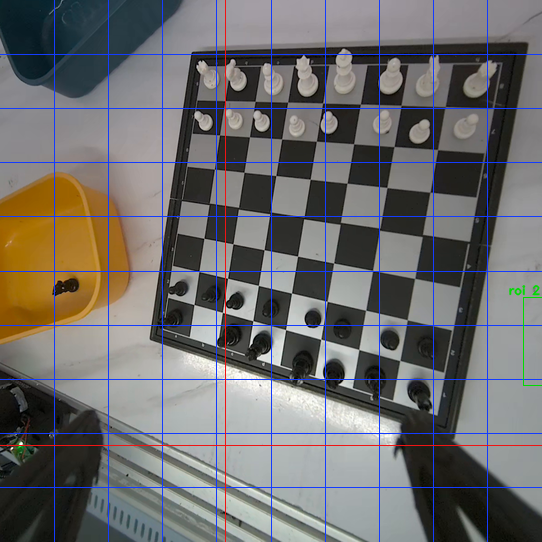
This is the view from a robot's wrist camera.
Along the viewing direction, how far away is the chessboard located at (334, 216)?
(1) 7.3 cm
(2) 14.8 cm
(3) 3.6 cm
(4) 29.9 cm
(4)
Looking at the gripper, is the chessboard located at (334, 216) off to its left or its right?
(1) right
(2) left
(1)
